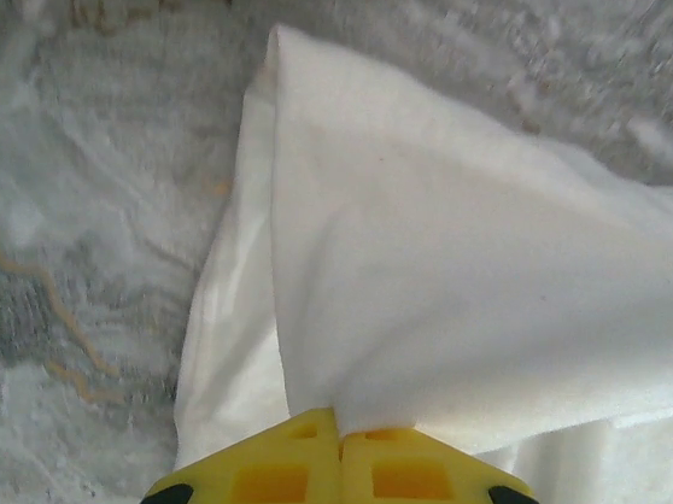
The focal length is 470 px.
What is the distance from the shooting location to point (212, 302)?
0.556ft

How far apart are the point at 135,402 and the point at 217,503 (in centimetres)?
12.6

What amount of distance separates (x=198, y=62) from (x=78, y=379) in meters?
0.121

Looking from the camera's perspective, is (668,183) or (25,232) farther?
(668,183)

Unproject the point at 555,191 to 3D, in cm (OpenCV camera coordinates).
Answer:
(7.0, -1.9, 15.1)

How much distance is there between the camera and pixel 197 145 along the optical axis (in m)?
0.172

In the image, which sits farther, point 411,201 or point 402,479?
point 411,201

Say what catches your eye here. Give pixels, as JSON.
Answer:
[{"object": "white cloth", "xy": [448, 271]}]

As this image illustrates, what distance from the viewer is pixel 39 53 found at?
0.527 feet

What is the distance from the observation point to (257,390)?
0.165 m

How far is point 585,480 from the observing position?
19.9 centimetres

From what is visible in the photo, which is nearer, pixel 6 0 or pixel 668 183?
pixel 6 0

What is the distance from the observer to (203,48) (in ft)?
0.565

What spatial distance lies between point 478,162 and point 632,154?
0.111 meters

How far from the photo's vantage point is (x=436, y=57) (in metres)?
0.191

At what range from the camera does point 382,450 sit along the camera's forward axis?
0.073 meters

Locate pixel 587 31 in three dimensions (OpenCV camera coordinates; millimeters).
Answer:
(109, -96, 206)

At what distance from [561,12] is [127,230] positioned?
7.82 inches
